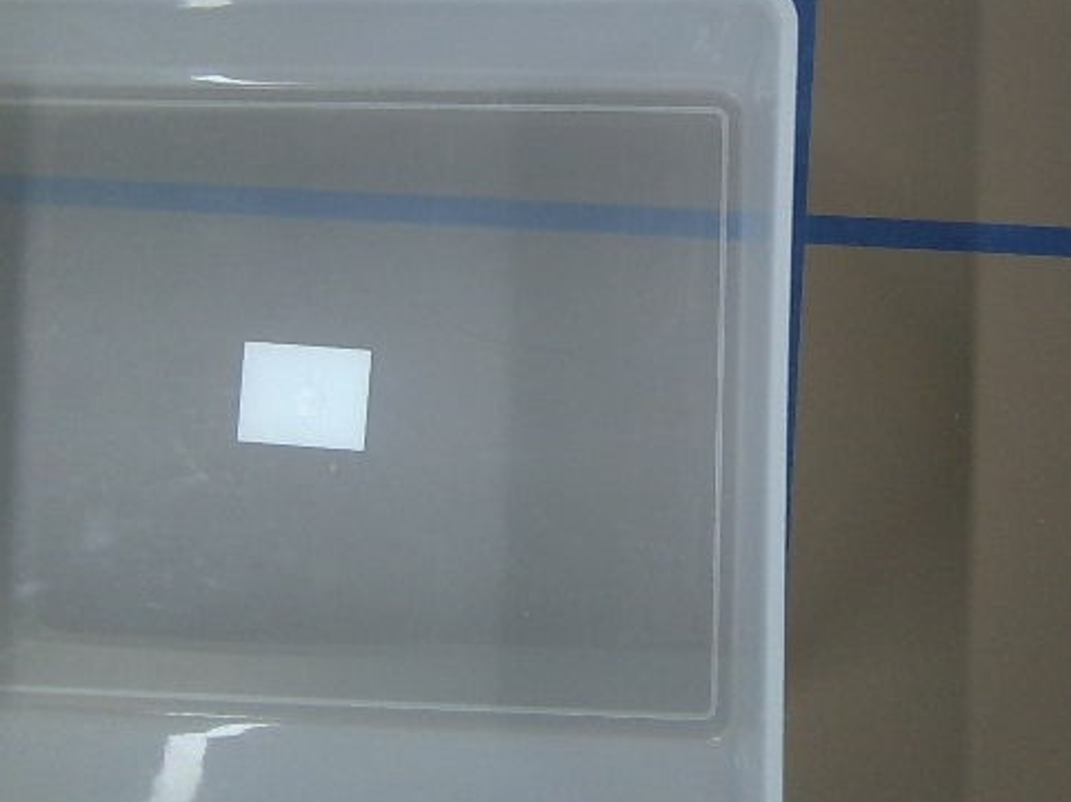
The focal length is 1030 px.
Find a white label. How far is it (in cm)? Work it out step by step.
Position in the image: (303, 392)
Edge pixels: (240, 391), (366, 400)
Span in the image = sqrt((366 - 240)**2 + (400 - 391)**2) = 126 px
True span ~ 4.5 cm
Distance from the camera = focal length * true span / span in the image = 1030 * 4.5 / 126 = 36.8 cm
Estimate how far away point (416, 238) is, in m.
0.358
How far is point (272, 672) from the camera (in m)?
0.360
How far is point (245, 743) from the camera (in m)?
0.359
